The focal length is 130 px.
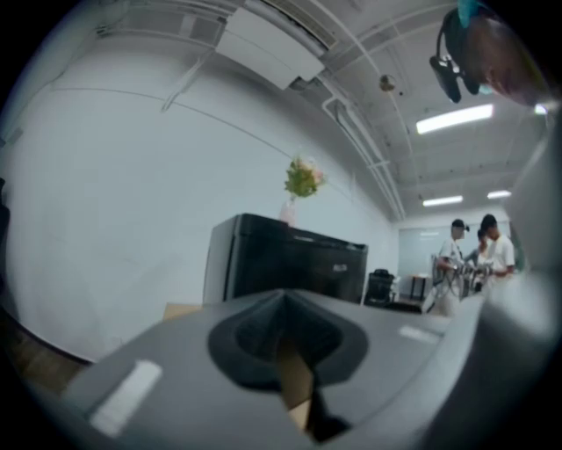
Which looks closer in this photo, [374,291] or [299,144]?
[299,144]

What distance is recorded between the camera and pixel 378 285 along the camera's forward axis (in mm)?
2126

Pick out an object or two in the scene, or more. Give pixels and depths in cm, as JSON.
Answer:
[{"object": "fridge", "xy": [290, 259], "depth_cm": 19.2}]

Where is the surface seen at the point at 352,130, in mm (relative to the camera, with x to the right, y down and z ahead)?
(955, -1268, 1423)

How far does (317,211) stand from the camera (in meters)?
1.524

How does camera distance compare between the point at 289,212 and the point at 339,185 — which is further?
the point at 339,185

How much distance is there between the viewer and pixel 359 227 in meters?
2.269

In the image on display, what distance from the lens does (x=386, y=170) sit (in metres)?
1.975

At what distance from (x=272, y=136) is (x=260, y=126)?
0.166 meters

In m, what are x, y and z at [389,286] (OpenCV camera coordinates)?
(2.029, 1.164, 1.939)

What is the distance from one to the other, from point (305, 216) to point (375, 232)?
253.2 centimetres

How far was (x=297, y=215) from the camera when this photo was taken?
51.82 inches

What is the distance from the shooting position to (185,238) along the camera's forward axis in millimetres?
728

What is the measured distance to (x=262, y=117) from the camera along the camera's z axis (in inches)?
46.36

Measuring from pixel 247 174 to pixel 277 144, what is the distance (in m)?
0.534

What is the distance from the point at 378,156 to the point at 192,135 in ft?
8.163

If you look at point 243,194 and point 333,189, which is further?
point 333,189

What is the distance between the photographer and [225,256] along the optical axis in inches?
7.92
